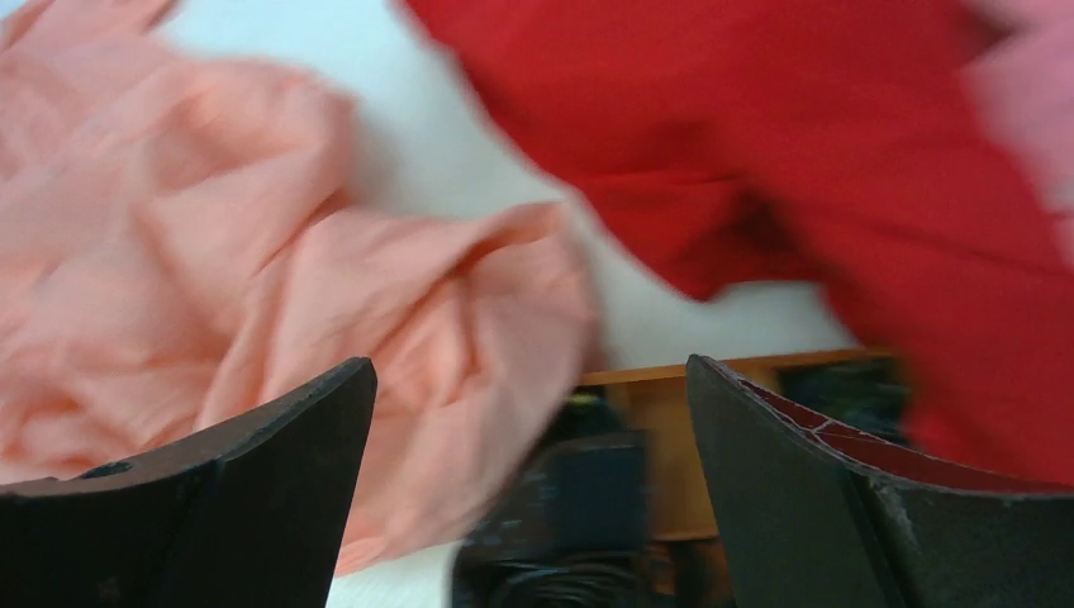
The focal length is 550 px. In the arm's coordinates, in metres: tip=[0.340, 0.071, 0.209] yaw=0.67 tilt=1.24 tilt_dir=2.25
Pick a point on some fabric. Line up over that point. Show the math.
Fabric: at (203, 279)
Where the gripper would land: (543, 430)
Gap right in the image ≈ -0.194 m
Gap up in the image ≈ 0.087 m
Image right, in the arm's axes = (cos(yaw), sin(yaw)) = (cos(0.67), sin(0.67)) = (0.784, 0.621)
Image up, in the arm's axes = (-sin(yaw), cos(yaw)) = (-0.621, 0.784)
Move = gap right × image right + gap up × image up = -0.194 × (0.784, 0.621) + 0.087 × (-0.621, 0.784) = (-0.206, -0.052) m
New position = tip + move = (0.340, 0.071) + (-0.206, -0.052) = (0.134, 0.019) m
Distance to move = √((-0.206)² + (-0.052)²) = 0.212 m
Lined up to begin with (within 0.02 m)? 0.212 ≥ 0.02, so no
